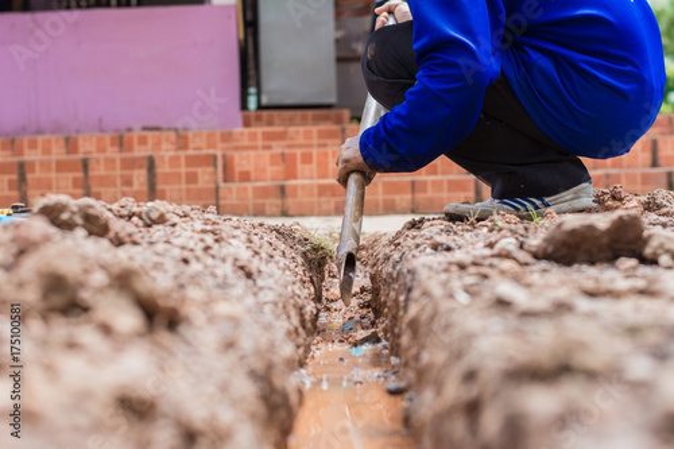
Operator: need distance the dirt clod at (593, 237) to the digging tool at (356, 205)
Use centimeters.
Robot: 55
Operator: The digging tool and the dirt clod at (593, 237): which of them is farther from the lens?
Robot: digging tool
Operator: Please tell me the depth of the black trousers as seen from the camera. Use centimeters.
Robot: 190
